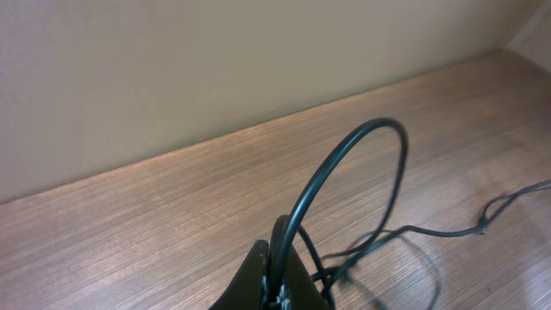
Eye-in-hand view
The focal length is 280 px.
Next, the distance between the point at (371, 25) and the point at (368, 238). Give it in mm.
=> about 412mm
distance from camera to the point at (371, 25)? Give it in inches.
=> about 22.0in
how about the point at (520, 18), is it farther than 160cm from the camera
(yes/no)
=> no
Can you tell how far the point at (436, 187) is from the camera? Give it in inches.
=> about 21.4in
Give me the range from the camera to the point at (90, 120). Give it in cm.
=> about 42.4cm
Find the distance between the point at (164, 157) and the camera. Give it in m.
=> about 0.531m
